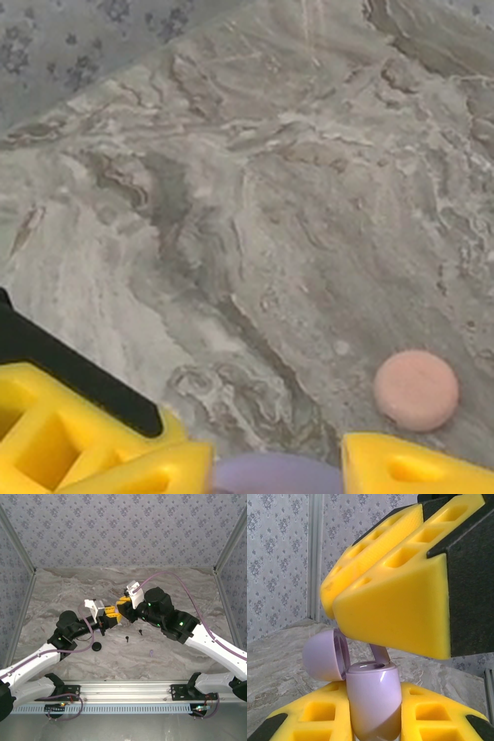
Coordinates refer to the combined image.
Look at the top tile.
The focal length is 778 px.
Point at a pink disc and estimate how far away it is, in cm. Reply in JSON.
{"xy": [415, 390], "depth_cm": 45.4}
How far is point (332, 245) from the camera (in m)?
0.562
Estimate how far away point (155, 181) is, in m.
0.623
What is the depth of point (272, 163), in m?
0.627
